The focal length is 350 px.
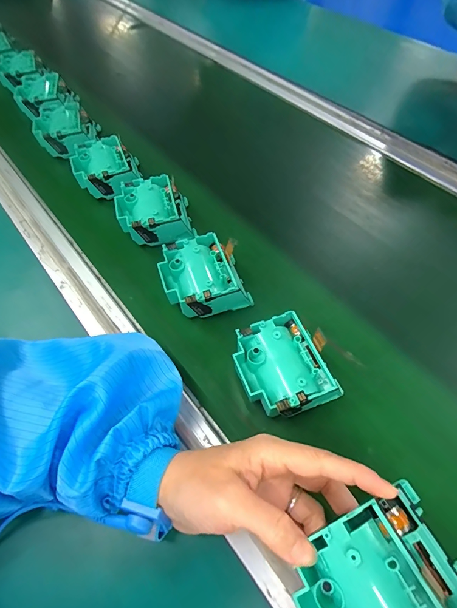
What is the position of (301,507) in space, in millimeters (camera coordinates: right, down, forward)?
(48, 134, 227)

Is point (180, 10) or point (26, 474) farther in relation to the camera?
point (180, 10)

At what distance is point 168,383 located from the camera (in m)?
0.261

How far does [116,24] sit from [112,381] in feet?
3.411

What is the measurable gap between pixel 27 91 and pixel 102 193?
0.286 m

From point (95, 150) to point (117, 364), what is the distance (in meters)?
0.328

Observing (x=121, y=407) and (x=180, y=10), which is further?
(x=180, y=10)

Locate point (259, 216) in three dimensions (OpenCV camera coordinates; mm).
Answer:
(104, -296, 1169)

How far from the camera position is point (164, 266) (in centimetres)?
34.0

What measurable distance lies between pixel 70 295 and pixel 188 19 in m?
0.934

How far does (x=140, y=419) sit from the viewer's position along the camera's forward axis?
226 millimetres

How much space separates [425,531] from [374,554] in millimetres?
34

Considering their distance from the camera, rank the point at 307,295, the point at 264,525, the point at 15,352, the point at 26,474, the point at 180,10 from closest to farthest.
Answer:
the point at 264,525 < the point at 26,474 < the point at 15,352 < the point at 180,10 < the point at 307,295

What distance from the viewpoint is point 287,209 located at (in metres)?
1.138

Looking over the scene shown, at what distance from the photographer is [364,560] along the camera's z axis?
17.2 cm

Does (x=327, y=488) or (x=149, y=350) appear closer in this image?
(x=327, y=488)

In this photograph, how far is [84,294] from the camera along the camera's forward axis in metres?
0.354

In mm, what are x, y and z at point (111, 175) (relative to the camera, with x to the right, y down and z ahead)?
(-140, -154, 414)

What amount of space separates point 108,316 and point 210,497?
21.3 centimetres

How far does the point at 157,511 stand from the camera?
209mm

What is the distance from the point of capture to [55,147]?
48.9cm

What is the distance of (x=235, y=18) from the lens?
2.997 ft

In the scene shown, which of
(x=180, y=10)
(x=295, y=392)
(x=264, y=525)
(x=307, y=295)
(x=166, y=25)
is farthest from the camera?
(x=307, y=295)
